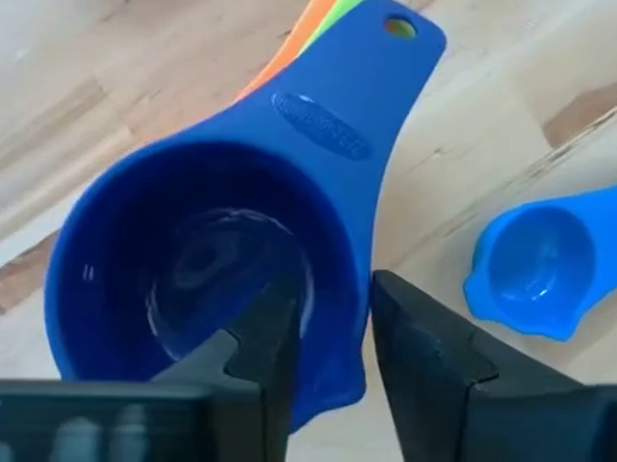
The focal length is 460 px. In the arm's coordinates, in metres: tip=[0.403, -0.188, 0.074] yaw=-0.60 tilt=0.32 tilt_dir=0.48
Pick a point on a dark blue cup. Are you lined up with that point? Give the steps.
Dark blue cup: pixel (232, 207)
Where the gripper would land: (325, 275)
Offset right in the image ~ -0.026 m
Offset up in the image ~ 0.019 m
Image right, in the arm's axes = (cos(yaw), sin(yaw)) = (cos(-0.60), sin(-0.60)) = (0.825, -0.565)
Image up, in the arm's axes = (-sin(yaw), cos(yaw)) = (0.565, 0.825)
Move = offset right * image right + offset up * image up = -0.026 * (0.825, -0.565) + 0.019 * (0.565, 0.825) = (-0.011, 0.030) m
Goal = tip + move = (0.403, -0.188) + (-0.011, 0.030) = (0.392, -0.158) m
Distance to move = sqrt((-0.011)**2 + 0.030**2) = 0.032 m
Lined up (within 0.02 m)? 0.032 >= 0.02, so no
